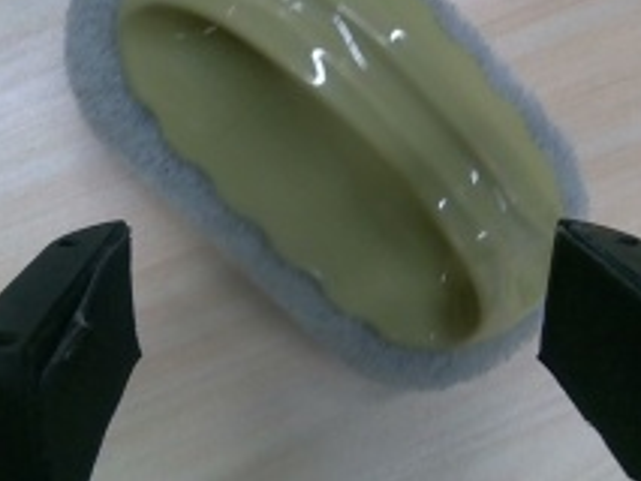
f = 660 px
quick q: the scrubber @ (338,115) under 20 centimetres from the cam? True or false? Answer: true
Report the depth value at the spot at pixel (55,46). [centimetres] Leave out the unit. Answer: 15.2
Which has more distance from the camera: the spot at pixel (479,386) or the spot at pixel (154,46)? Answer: spot at pixel (479,386)
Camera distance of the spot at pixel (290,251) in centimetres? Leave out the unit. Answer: 14.6
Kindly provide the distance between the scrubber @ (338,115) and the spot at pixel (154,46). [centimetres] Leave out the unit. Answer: 4.0
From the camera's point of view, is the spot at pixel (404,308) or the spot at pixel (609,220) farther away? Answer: spot at pixel (609,220)
